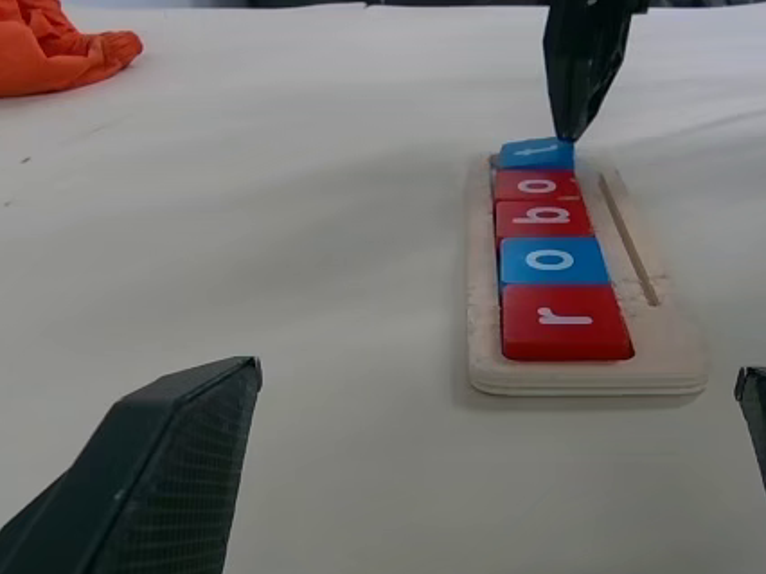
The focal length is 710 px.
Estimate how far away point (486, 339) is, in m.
0.197
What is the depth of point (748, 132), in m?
0.344
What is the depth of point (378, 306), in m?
0.221
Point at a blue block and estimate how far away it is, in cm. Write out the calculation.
Pixel: (563, 258)
Opposite edges: (500, 261), (603, 261)
Apparent size = 603 - 500 = 103 px
True size ≈ 3.2 cm
Depth = focal length * true size / apparent size = 710 * 3.2 / 103 = 22.1 cm
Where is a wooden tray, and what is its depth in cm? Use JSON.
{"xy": [668, 366], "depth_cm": 18.5}
